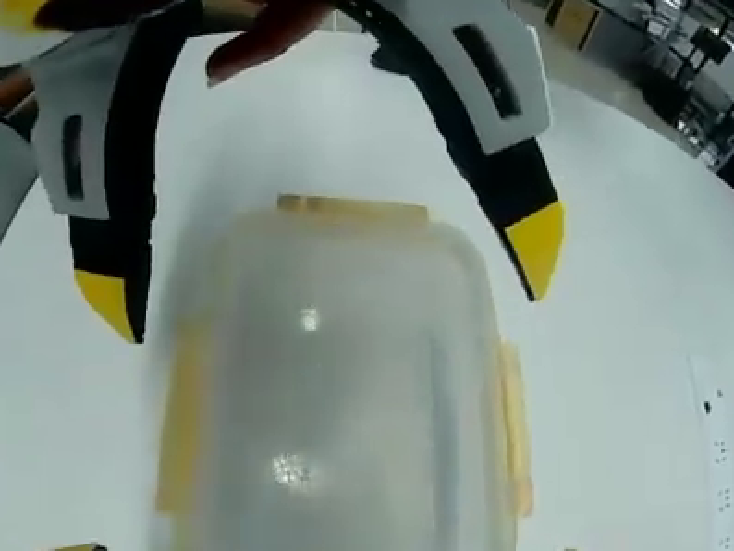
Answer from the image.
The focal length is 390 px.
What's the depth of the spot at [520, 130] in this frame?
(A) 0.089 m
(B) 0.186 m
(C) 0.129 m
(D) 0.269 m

A

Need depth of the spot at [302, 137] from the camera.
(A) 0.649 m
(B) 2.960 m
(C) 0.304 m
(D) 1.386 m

C

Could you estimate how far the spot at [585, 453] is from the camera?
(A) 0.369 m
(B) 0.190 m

B

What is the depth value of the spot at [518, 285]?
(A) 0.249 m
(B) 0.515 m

A

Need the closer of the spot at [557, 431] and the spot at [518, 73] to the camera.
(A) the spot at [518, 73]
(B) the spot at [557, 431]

A

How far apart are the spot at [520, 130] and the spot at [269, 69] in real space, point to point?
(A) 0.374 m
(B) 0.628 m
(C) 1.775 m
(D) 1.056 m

A

